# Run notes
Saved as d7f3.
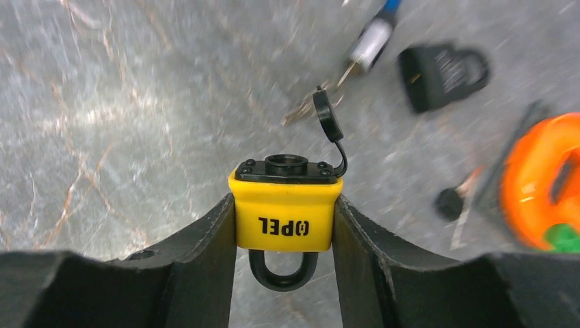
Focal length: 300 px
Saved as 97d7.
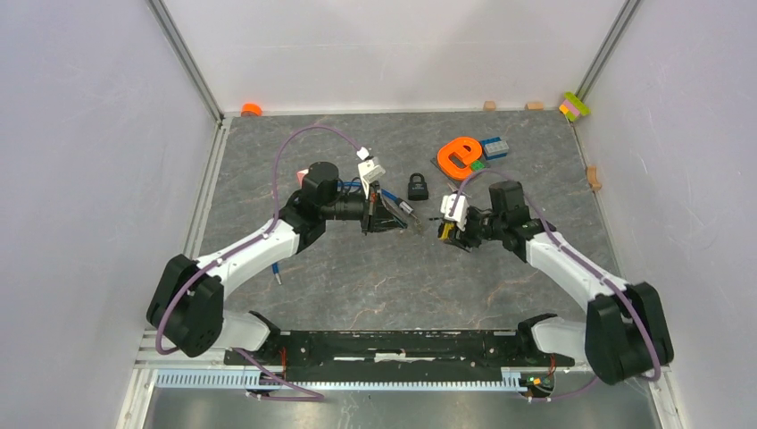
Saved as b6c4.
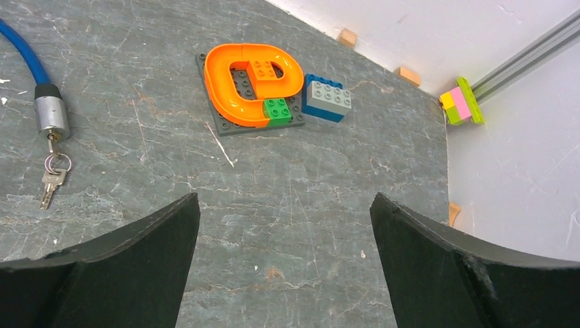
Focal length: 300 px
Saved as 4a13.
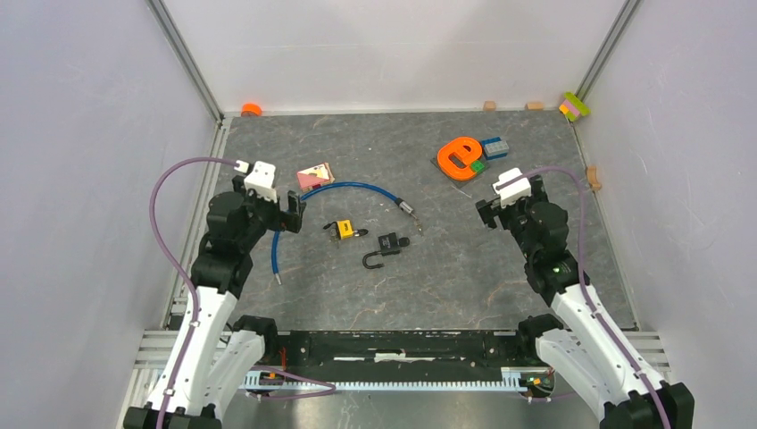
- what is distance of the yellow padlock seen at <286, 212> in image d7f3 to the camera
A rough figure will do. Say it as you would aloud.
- One hundred twenty-five millimetres.
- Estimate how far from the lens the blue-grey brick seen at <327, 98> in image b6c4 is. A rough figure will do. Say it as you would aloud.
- Four hundred twenty-one millimetres.
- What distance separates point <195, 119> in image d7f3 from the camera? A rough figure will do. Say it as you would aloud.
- Two hundred twenty-five millimetres.
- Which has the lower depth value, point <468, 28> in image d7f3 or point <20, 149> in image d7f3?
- Point <20, 149> in image d7f3.
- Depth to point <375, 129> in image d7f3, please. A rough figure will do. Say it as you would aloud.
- Two hundred fifty-six millimetres.
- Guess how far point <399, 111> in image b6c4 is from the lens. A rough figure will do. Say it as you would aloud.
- Five hundred thirty-seven millimetres.
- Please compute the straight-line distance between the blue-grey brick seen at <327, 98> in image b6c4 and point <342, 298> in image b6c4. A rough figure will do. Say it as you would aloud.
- Two hundred sixty-four millimetres.
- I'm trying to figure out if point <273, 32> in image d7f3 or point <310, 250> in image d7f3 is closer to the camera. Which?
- Point <310, 250> in image d7f3.
